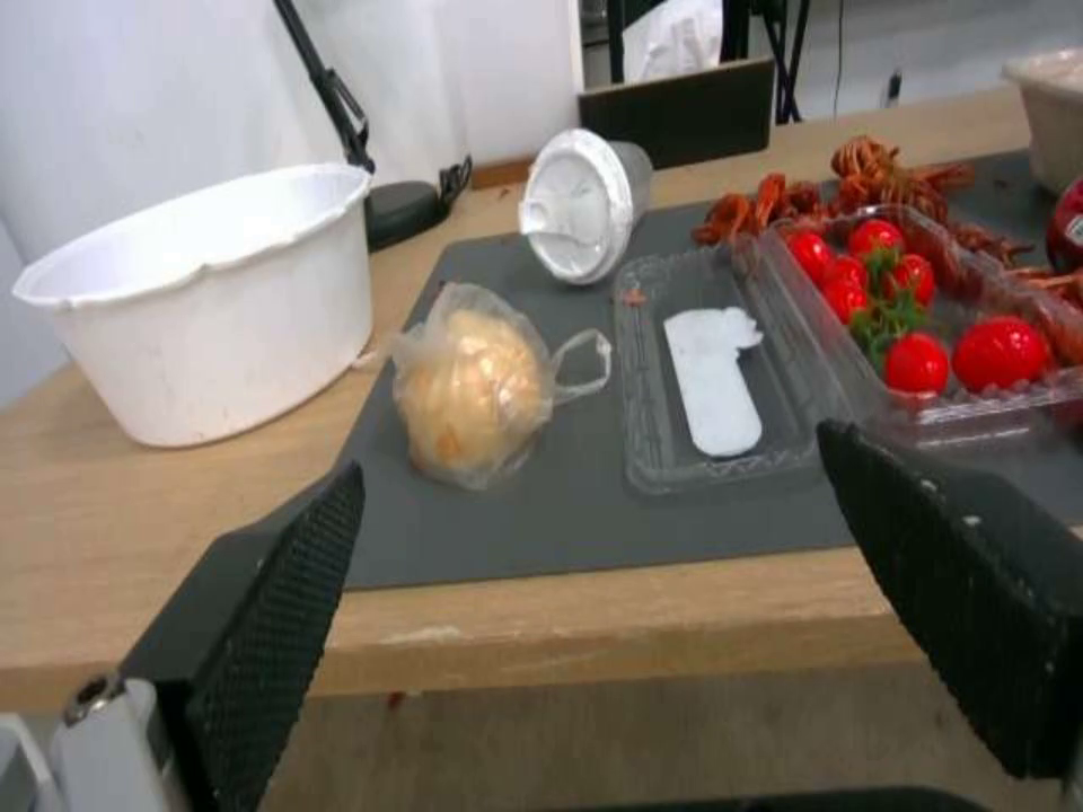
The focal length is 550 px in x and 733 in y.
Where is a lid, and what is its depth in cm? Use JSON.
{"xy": [577, 212], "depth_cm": 42.2}
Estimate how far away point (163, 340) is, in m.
0.327
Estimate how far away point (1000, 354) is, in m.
0.255
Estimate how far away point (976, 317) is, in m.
0.304
